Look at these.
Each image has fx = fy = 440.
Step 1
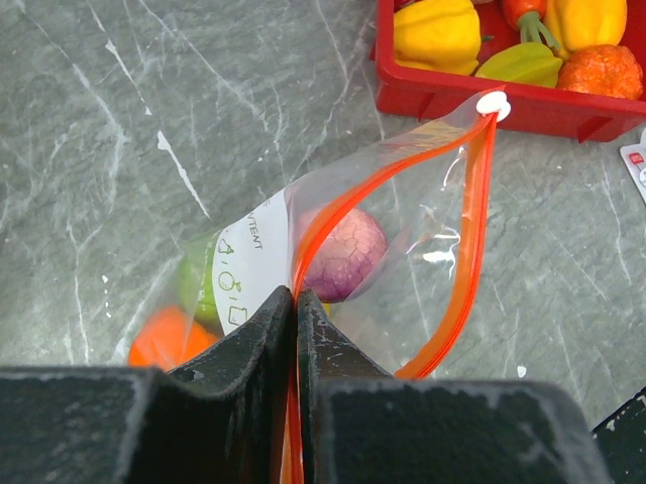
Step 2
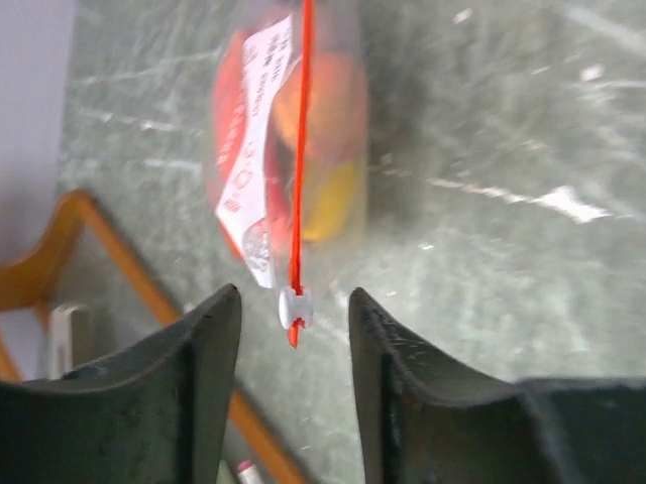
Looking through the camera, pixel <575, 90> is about eleven inches away.
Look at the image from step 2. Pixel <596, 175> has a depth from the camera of eleven inches.
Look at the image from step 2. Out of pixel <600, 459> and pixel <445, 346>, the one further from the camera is pixel <445, 346>.
